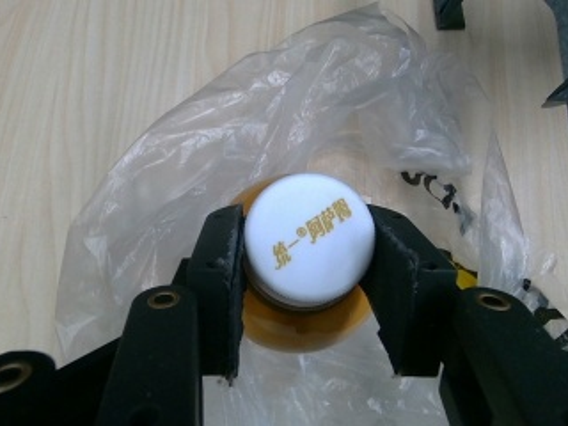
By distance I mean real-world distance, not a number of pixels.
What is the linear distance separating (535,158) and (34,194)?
0.35m

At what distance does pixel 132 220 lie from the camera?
0.19 meters

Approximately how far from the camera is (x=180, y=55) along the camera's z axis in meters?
0.28

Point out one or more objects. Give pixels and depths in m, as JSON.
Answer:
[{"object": "white cap", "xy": [309, 233], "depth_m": 0.091}]

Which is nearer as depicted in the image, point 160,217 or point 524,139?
point 160,217

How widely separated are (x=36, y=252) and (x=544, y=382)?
0.27 m

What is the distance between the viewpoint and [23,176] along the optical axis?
25.6 cm

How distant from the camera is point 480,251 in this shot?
0.21 m

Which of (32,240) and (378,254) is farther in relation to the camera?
(32,240)

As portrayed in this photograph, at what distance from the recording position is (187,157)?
20.8cm

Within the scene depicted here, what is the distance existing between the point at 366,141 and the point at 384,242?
15.0cm

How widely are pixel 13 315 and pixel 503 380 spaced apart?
0.888 ft

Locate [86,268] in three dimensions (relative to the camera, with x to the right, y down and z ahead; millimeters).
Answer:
(-103, 29, 196)

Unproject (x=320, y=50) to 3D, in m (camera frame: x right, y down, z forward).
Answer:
(0.020, -0.091, 0.216)

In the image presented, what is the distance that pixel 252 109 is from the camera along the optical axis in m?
0.21

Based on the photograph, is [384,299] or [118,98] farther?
[118,98]

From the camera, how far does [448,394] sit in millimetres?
74

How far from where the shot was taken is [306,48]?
217mm
